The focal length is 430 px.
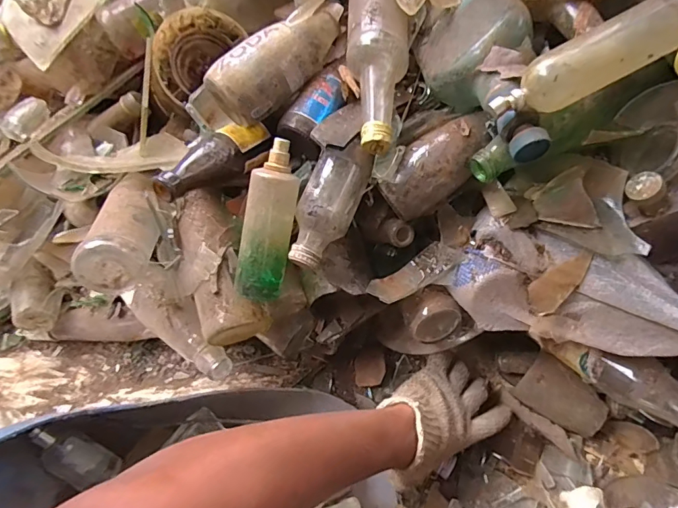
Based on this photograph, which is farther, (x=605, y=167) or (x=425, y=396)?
(x=425, y=396)

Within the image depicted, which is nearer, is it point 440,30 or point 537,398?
point 440,30

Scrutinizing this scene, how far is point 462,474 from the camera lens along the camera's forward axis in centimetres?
49.8

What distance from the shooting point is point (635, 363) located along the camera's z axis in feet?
1.373

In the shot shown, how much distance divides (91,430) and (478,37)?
1.733ft

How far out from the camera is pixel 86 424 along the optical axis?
45.6 cm

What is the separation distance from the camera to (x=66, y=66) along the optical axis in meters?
0.579

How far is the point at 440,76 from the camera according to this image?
1.264 ft

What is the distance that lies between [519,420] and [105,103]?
0.657 meters

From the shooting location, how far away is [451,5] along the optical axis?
0.394 meters

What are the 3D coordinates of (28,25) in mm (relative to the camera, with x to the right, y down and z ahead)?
(-353, -264, 538)

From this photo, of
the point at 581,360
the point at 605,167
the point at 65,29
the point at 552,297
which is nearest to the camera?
the point at 605,167

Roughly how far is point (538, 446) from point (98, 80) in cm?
70.6

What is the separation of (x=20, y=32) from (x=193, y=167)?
0.324 meters

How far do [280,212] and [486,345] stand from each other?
34.5 cm

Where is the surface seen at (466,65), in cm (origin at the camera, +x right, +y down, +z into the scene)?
(11.1, -16.3, 36.3)

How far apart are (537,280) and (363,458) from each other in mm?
239

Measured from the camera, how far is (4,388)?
630mm

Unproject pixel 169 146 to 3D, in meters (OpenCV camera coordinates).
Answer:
(-0.186, -0.120, 0.504)

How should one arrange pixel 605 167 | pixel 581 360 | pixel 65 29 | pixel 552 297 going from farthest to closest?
pixel 65 29 > pixel 581 360 > pixel 552 297 > pixel 605 167

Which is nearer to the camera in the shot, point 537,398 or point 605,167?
point 605,167

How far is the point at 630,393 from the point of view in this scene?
41.9cm

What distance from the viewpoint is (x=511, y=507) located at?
0.467 meters
